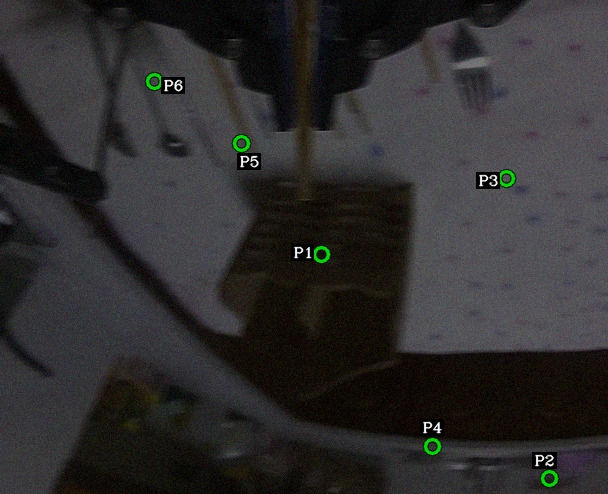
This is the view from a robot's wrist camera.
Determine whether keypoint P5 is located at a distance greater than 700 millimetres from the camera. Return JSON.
{"result": false}

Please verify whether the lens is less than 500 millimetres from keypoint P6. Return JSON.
{"result": true}

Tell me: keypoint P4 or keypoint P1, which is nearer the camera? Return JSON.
{"result": "keypoint P1"}

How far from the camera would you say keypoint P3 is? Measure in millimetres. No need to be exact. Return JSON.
{"result_mm": 283}

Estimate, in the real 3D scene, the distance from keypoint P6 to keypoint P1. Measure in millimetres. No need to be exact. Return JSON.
{"result_mm": 226}

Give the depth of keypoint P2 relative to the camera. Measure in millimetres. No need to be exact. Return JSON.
{"result_mm": 1134}

